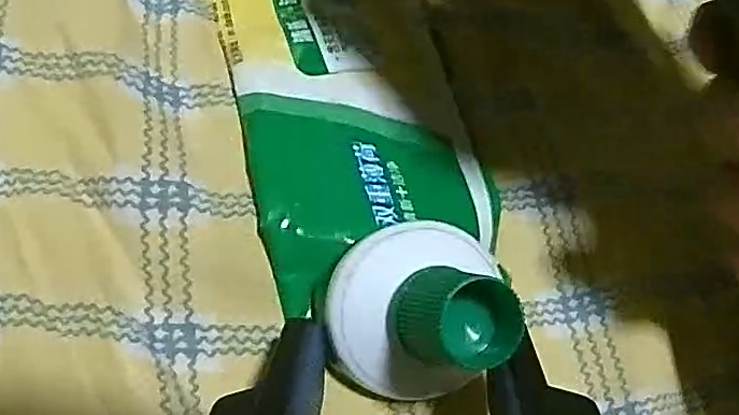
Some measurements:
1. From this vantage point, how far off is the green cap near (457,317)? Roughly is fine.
0.10 m.
